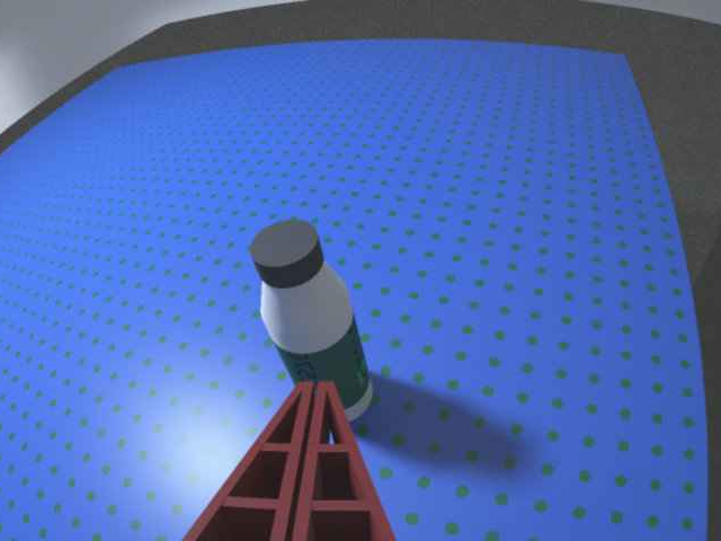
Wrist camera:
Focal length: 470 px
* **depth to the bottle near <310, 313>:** 20.3 cm
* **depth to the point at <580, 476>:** 21.9 cm
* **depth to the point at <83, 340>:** 34.7 cm
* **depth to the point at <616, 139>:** 44.3 cm
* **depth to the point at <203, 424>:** 27.9 cm
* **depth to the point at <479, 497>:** 22.3 cm
